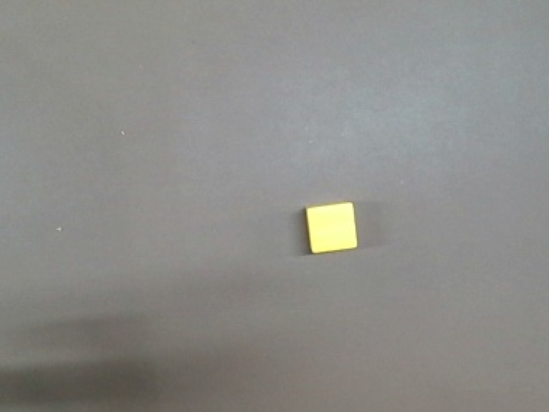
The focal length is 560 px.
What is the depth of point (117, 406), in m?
0.700
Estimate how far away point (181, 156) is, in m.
0.648
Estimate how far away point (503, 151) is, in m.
0.643
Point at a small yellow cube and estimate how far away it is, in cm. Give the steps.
Pixel: (333, 221)
Edge pixels: (329, 204), (335, 250)
Size in the image = sqrt((335 - 329)^2 + (250 - 204)^2) = 46 px
Physical size: about 5.2 cm
Depth = focal length * physical size / size in the image = 560 * 5.2 / 46 = 63.3 cm
